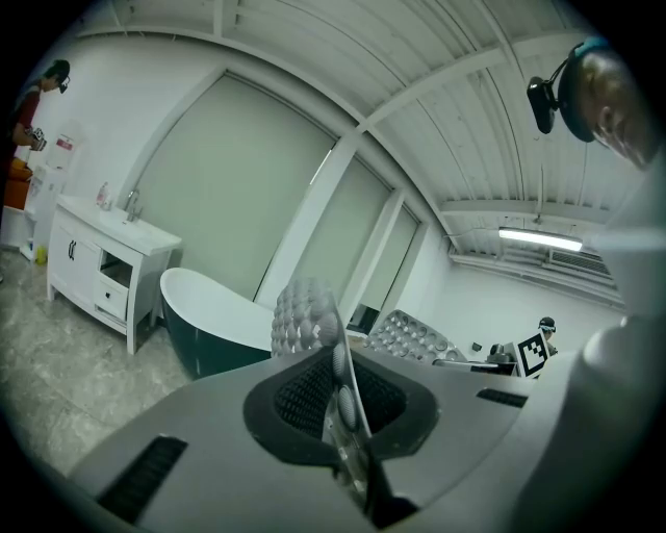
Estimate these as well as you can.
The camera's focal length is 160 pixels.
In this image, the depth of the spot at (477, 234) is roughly two hundred twenty-nine centimetres.
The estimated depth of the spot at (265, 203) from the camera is one hundred thirty-eight centimetres.
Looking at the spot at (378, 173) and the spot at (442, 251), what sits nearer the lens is the spot at (378, 173).
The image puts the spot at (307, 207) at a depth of one hundred forty-four centimetres.
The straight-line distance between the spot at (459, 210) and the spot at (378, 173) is one hundred thirty centimetres.
